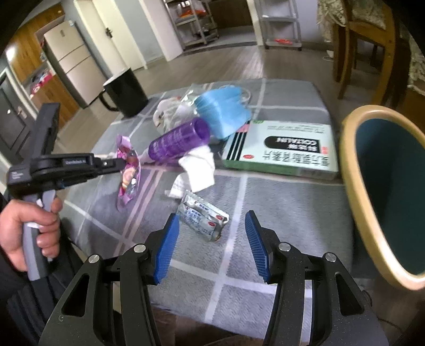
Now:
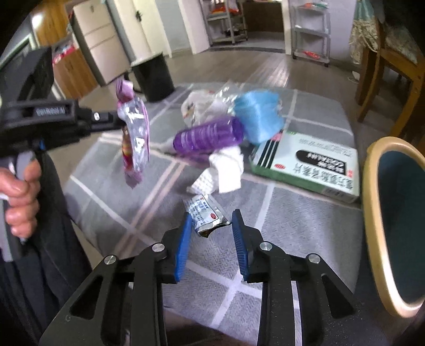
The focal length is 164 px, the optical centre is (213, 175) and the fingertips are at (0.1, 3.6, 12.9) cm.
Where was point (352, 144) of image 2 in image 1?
[326, 121]
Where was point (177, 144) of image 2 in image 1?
[152, 154]
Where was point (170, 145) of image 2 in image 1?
[147, 156]
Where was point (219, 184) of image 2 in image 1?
[190, 184]
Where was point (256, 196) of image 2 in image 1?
[231, 190]
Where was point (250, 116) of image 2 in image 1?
[211, 114]
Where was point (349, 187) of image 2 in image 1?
[325, 164]
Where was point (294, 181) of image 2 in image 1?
[266, 168]
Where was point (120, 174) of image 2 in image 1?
[107, 191]
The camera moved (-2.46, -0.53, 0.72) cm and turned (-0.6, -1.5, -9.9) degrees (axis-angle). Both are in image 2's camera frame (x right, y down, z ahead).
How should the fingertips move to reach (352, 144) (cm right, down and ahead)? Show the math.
In image 1: (326, 121)
Lens distortion: too large to triangulate
Depth by eye ≈ 17.4 cm
Right of the camera ≈ 20.7 cm
Down from the camera ≈ -4.6 cm
From the fingertips = (right, down, depth) − fingertips = (20.7, -4.6, 17.4) − (0.1, 3.6, 12.9) = (20.6, -8.2, 4.5) cm
If I closed now, would that point be between the fingertips? no
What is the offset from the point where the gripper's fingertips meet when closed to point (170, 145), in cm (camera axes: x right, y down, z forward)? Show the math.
In image 1: (147, 156)
Lens distortion: too large to triangulate
Depth by eye ≈ 21.4 cm
Right of the camera = (x − centre x) × depth / focal length = (170 − 213) × 21.4 / 164 = -5.6 cm
Down from the camera = (y − centre y) × depth / focal length = (145 − 175) × 21.4 / 164 = -3.9 cm
From the fingertips = (right, down, depth) − fingertips = (-5.6, -3.9, 21.4) − (0.1, 3.6, 12.9) = (-5.7, -7.5, 8.5) cm
If I closed now, would that point be between the fingertips? no
